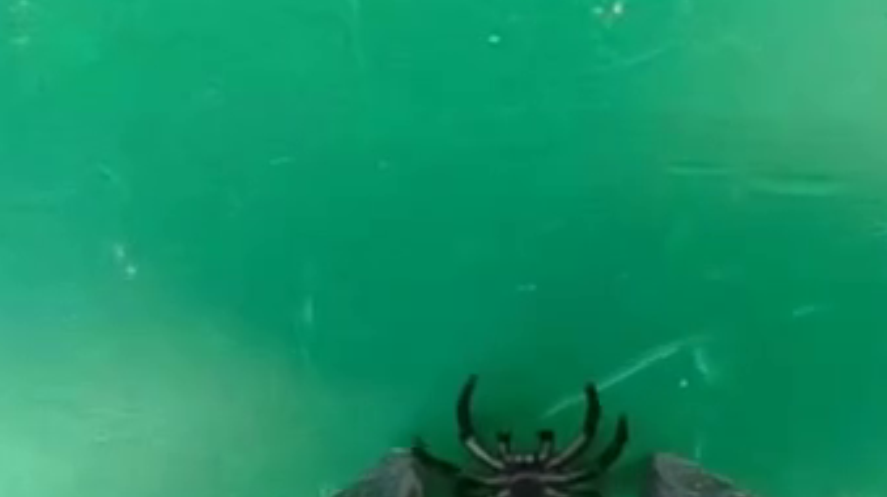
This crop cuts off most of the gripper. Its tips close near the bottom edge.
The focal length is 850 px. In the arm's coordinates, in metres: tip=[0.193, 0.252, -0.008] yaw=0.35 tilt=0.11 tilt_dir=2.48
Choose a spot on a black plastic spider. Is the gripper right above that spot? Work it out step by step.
Black plastic spider: pixel (532, 493)
Going straight down, the gripper lands at: (537, 487)
Offset right in the picture ≈ -0.001 m
Offset up in the picture ≈ 0.000 m
Picture right, in the arm's axes = (cos(yaw), sin(yaw)) = (cos(0.35), sin(0.35)) = (0.939, 0.343)
Picture up, in the arm's axes = (-sin(yaw), cos(yaw)) = (-0.343, 0.939)
Move = offset right * picture right + offset up * picture up = -0.001 * (0.939, 0.343) + 0.000 * (-0.343, 0.939) = (-0.001, 0.000) m
New position = tip + move = (0.193, 0.252) + (-0.001, 0.000) = (0.192, 0.252) m
Distance to move = sqrt((-0.001)^2 + 0.000^2) = 0.001 m
Lined up (within 0.02 m)? 0.001 < 0.02, so yes
